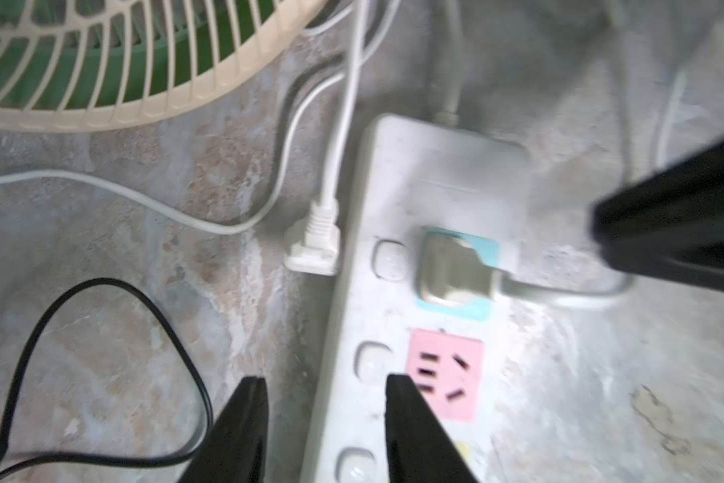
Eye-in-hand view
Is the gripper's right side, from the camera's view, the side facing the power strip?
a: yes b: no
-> a
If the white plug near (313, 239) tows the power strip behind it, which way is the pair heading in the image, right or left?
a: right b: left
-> b
